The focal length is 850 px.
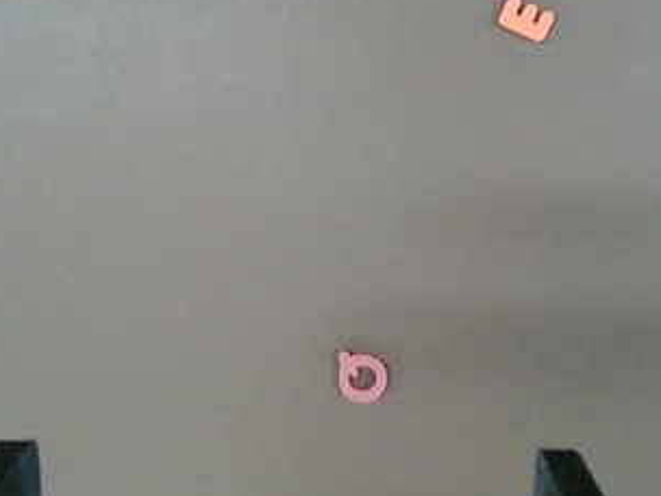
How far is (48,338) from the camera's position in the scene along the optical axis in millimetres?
575

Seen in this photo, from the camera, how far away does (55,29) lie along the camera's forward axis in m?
0.538

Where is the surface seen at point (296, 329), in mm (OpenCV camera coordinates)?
(-22, 53, 570)

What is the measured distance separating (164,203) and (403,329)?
179 millimetres

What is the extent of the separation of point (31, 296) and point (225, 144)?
166 millimetres

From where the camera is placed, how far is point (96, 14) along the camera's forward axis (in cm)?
53.6

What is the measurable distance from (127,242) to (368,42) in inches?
8.12

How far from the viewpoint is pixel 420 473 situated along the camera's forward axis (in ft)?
1.921

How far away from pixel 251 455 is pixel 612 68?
35.2 cm

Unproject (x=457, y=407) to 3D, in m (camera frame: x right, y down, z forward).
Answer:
(0.085, 0.106, 0.577)

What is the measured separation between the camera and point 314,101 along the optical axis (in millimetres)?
542

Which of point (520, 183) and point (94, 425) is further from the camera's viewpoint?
point (94, 425)

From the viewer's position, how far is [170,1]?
20.98 inches

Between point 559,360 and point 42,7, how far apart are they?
41.2 centimetres

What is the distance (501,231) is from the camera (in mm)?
555

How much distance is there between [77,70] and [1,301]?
0.535 ft

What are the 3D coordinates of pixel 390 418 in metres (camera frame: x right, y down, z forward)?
(0.040, 0.114, 0.579)

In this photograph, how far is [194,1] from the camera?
1.747ft

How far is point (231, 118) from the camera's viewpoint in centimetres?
54.6

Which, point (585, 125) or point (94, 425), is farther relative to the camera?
point (94, 425)
